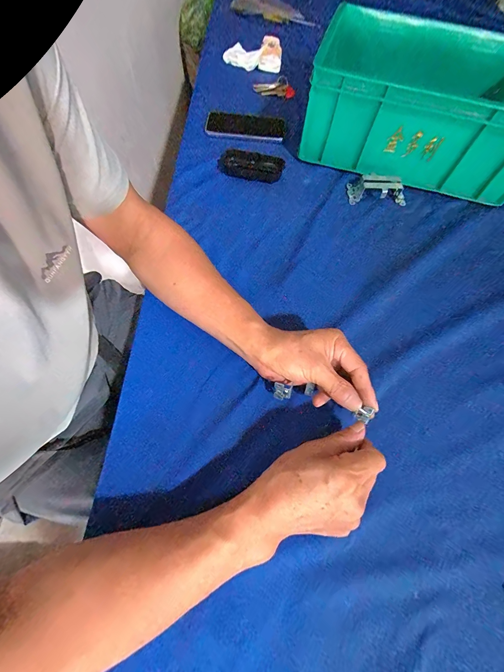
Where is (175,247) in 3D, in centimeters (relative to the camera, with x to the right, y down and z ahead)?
(-9.7, -11.2, 35.6)

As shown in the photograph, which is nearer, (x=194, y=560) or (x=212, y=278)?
(x=194, y=560)

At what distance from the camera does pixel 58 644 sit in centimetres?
18.5

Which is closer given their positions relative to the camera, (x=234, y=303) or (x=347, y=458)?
(x=347, y=458)

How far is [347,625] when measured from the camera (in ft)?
0.87

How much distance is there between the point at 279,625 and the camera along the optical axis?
268 millimetres

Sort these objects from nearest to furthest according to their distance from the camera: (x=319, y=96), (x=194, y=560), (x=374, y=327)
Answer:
(x=194, y=560)
(x=319, y=96)
(x=374, y=327)

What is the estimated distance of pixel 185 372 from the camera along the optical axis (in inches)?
14.63

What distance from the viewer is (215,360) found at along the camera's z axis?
37.3 centimetres

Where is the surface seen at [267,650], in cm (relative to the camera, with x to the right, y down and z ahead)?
(1.4, 29.0, 25.9)

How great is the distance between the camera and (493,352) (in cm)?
46.0

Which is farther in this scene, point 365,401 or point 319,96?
point 319,96

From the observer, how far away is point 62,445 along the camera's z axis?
38.3 centimetres

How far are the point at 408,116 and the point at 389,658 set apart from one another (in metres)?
0.68

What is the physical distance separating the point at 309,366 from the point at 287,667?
271 millimetres

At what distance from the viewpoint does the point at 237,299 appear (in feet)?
1.12

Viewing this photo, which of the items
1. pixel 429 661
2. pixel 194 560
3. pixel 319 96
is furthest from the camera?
pixel 319 96

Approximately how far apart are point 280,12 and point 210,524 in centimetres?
125.8

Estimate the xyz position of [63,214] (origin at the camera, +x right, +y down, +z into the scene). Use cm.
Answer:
(-17.9, -11.5, 26.6)

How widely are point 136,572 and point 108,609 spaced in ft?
0.08

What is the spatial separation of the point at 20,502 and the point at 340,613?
0.41 meters

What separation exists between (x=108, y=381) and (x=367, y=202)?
545mm

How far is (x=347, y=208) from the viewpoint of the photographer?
0.54 meters
